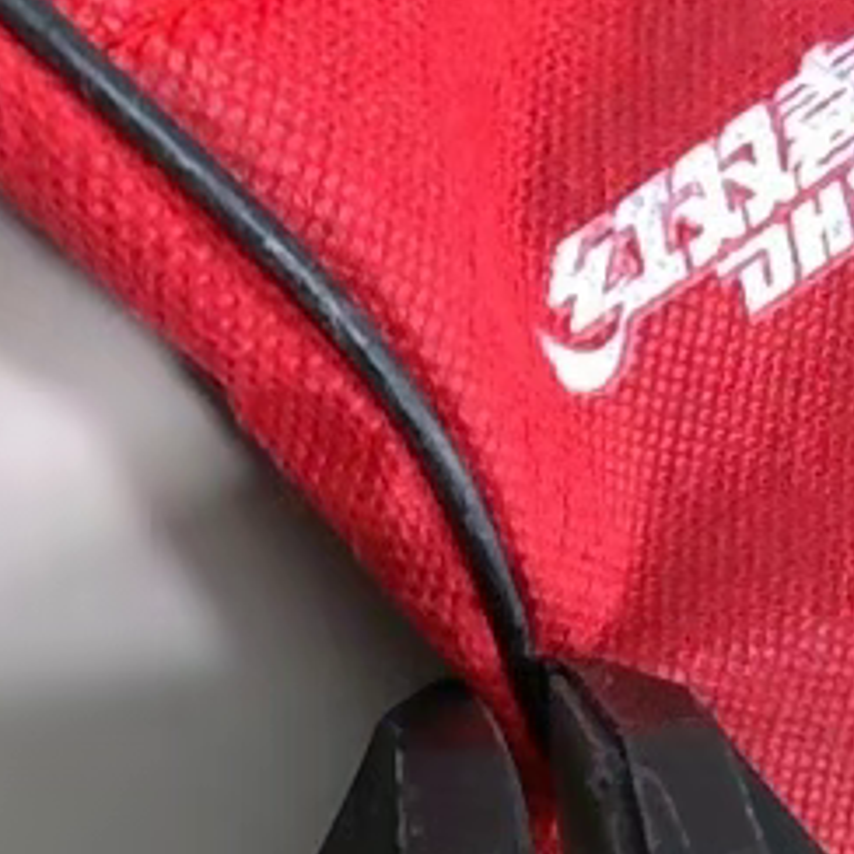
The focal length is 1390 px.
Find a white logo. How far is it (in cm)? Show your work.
Position in the image: (775, 201)
Edges: (684, 159), (777, 299)
Size in the image = √((777 - 684)² + (299 - 159)²) = 168 px
Physical size ≈ 1.4 cm
Distance from the camera = focal length × physical size / size in the image = 1390 × 1.4 / 168 = 11.6 cm
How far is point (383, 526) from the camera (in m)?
0.09
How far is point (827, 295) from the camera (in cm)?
11.4
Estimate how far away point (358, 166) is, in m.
0.09
